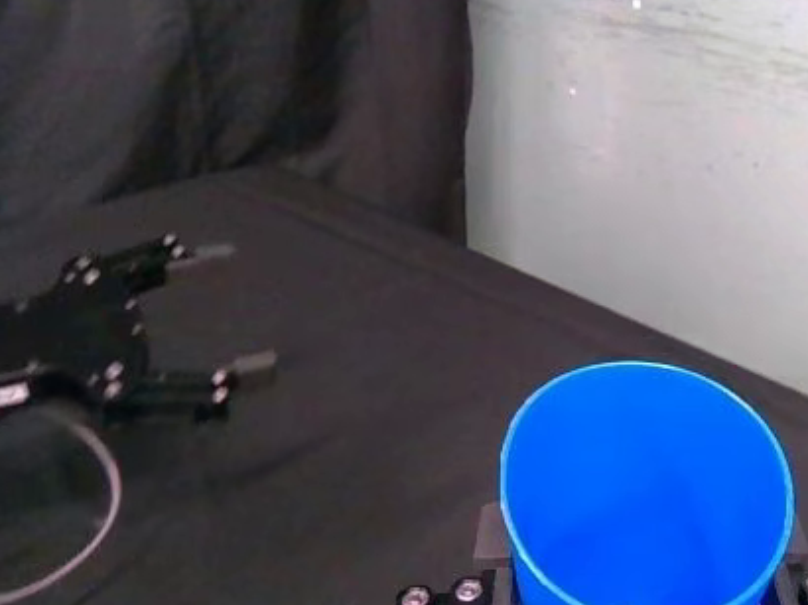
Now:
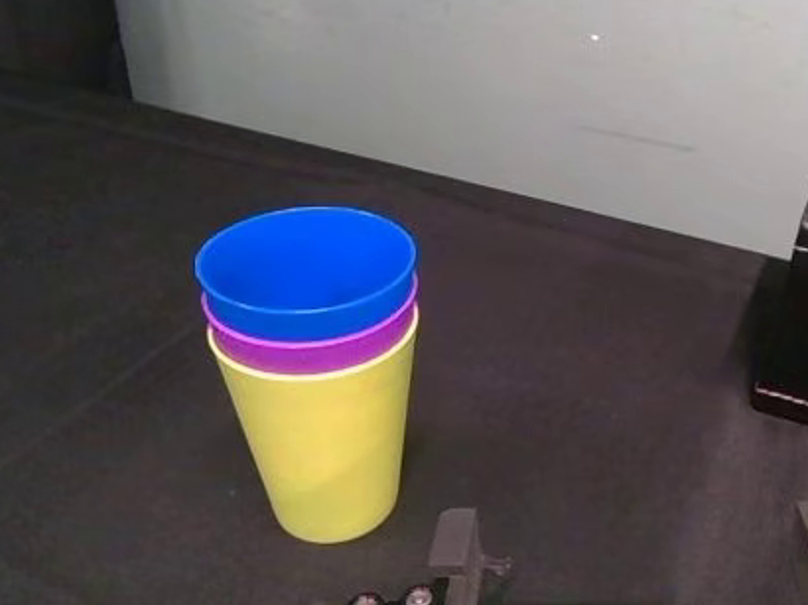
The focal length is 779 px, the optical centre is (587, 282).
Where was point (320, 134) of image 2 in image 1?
[615, 260]
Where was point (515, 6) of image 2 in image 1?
out of view
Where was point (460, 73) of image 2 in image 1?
[759, 226]
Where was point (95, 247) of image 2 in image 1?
[456, 425]
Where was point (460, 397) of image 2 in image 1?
out of view
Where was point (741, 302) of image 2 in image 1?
out of view
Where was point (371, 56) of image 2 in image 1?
[674, 198]
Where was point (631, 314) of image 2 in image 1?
out of view
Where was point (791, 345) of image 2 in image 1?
out of view
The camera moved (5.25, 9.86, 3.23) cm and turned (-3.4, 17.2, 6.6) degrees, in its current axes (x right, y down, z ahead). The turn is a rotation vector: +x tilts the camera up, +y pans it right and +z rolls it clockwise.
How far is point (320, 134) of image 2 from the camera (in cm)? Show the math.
In image 1: (615, 260)
Lens distortion: small
Corrected for the turn = (615, 260) rotated by (3.4, -17.2, -6.6) degrees = (371, 222)
Disparity in y = 222 − 134 = 88 px
Pixels from centre = 222 − 282 = -60 px
Depth = (focal length × move down − pixels from centre × move ahead) / disparity = (779 × 9.86 − (-60) × 3.23) / 88 = (7680.94 − (-193.8)) / 88 = 7874.74 / 88 = 89.5 cm
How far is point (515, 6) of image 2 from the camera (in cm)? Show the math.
In image 1: out of view, so can't triangulate
Depth ≈ 73.6 cm
